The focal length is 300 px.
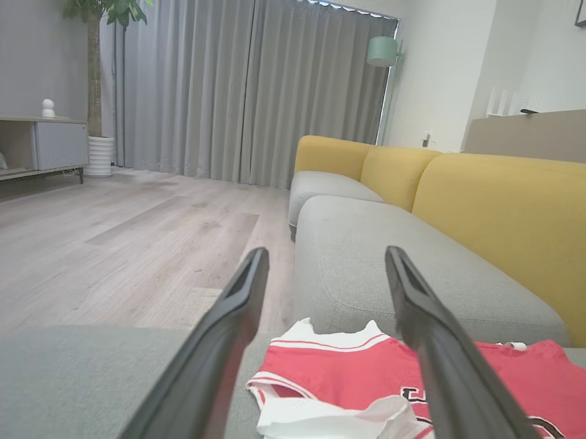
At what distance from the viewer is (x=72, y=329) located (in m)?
0.366

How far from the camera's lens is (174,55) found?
325.7 centimetres

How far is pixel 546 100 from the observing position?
1396 millimetres

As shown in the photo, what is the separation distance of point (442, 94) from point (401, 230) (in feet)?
5.024

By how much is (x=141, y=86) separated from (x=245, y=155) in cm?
125.9

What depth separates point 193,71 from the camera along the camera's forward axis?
329.5 cm

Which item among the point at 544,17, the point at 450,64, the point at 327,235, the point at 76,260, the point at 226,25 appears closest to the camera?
the point at 327,235

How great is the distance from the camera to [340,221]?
102.3 centimetres

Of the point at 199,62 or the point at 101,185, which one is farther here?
the point at 199,62

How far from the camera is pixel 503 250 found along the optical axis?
84.2 cm

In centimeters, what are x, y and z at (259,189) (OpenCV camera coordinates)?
(-34.7, -31.4, 326.5)

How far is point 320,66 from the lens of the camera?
329.6 centimetres

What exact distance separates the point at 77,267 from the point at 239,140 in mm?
2504

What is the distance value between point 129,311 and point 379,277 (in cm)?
81.3

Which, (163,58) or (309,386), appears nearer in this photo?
(309,386)

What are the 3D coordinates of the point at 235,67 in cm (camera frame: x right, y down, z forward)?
(-60.3, -161.0, 329.3)

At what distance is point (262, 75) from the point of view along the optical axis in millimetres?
3312

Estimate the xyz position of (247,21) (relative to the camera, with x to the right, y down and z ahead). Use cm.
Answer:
(-46.4, -205.3, 319.5)

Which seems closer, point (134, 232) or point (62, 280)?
point (62, 280)

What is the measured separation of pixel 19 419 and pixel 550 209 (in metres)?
1.025

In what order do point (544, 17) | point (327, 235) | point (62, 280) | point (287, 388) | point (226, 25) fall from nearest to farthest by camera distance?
1. point (287, 388)
2. point (327, 235)
3. point (62, 280)
4. point (544, 17)
5. point (226, 25)

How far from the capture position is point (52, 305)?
97.3cm

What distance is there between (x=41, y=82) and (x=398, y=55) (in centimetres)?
306.4
